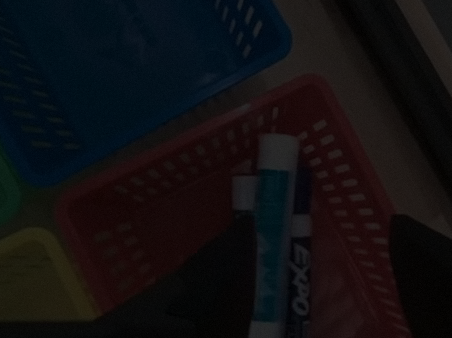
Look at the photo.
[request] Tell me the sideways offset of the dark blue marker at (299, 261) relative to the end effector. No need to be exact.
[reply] Left by 2 mm.
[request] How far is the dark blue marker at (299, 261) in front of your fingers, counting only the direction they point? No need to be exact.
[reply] Approx. 72 mm.
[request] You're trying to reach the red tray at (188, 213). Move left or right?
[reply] Left.
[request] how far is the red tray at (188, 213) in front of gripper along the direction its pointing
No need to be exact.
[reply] Approx. 89 mm.
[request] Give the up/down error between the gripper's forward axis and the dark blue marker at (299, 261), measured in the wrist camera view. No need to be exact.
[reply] Down by 60 mm.
